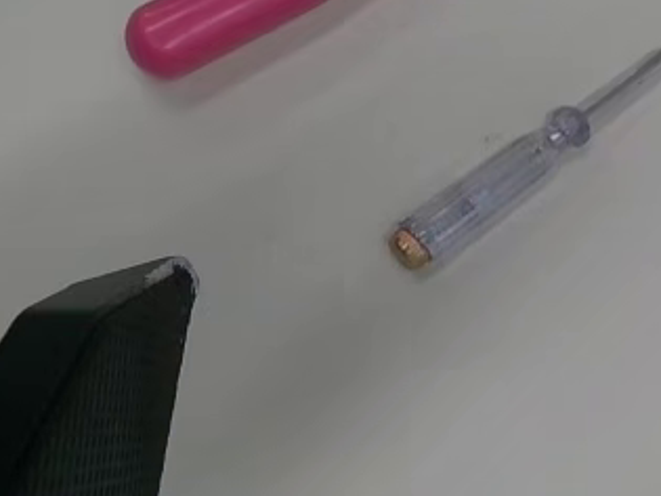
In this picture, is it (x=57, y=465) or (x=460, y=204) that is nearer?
(x=57, y=465)

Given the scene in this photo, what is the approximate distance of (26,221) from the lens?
0.25 metres

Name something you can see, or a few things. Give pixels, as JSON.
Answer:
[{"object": "slim clear-handled tester screwdriver", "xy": [527, 158]}]

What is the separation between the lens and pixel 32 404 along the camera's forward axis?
2.62 inches

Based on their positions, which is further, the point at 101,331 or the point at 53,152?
the point at 53,152

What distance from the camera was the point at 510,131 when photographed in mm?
258

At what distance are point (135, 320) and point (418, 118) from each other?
18.4 centimetres

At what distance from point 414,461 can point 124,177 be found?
11.9cm

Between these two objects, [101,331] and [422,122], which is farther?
[422,122]

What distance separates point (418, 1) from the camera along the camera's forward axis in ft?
0.86

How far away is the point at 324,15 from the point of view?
0.26 m

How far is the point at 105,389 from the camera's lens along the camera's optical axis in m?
0.08

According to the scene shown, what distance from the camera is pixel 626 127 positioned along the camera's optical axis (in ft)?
0.85

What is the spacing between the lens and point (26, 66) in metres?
0.25

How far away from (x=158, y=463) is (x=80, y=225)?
0.544 feet

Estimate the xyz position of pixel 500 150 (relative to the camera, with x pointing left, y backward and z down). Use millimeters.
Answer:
(-54, -257, -31)

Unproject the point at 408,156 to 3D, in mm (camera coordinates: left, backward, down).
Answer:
(-24, -255, -28)

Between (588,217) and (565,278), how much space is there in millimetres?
21
